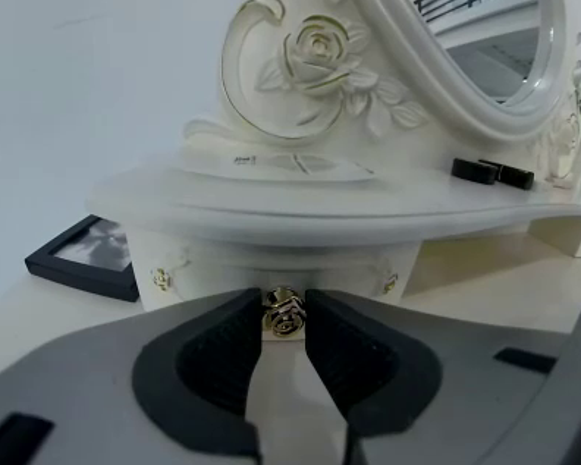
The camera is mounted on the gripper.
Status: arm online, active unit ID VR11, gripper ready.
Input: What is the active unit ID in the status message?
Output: The active unit ID is VR11.
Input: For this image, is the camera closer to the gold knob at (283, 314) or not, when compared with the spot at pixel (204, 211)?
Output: Nope
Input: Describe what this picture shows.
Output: A gripper with dark fingers is lined up with the gold knob of a small drawer on an ornate white dresser with a mirror, with a dark picture frame lying to the left.
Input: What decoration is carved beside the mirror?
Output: A rose with leaves
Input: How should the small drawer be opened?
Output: Grip the knob and pull gently
